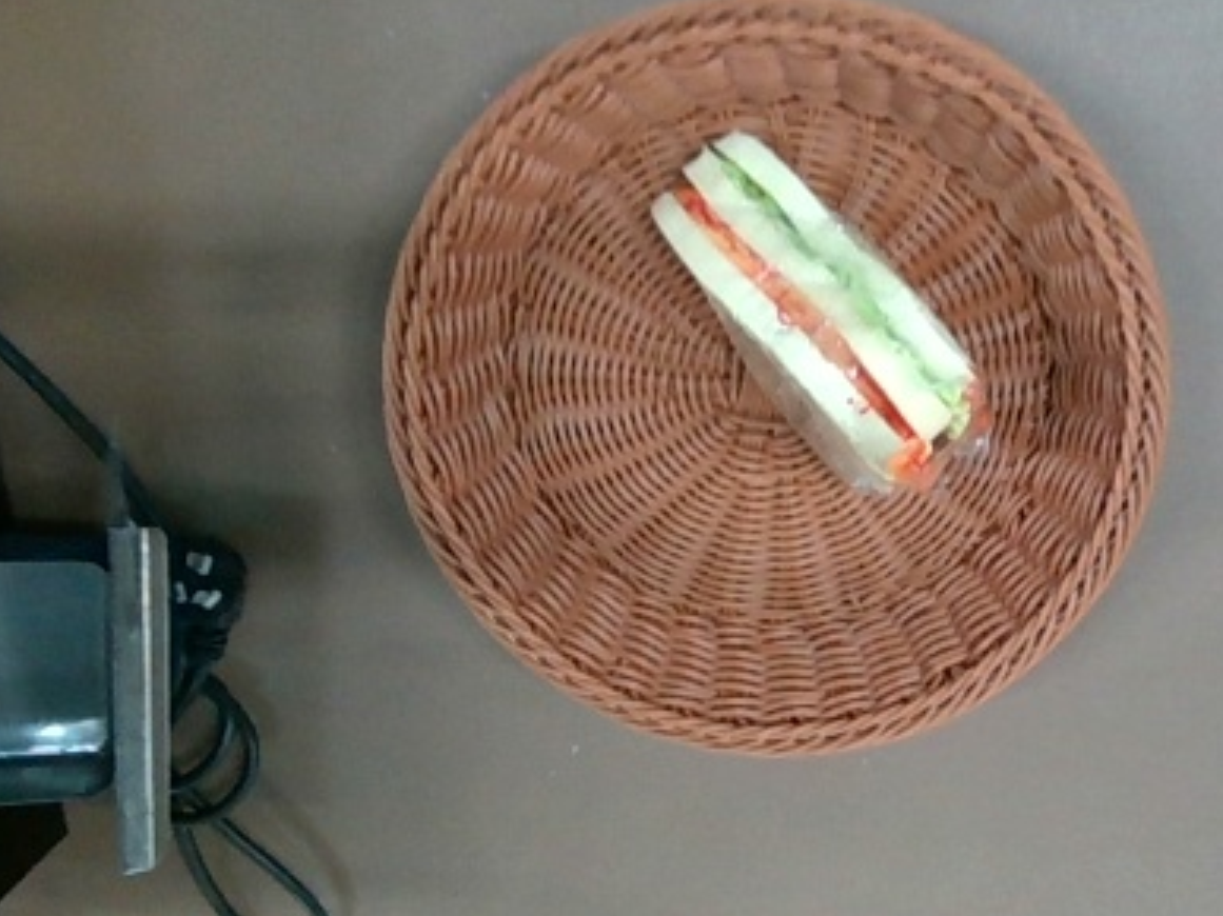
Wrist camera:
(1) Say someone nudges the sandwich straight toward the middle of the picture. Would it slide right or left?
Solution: Left.
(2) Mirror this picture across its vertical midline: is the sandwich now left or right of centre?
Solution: Left.
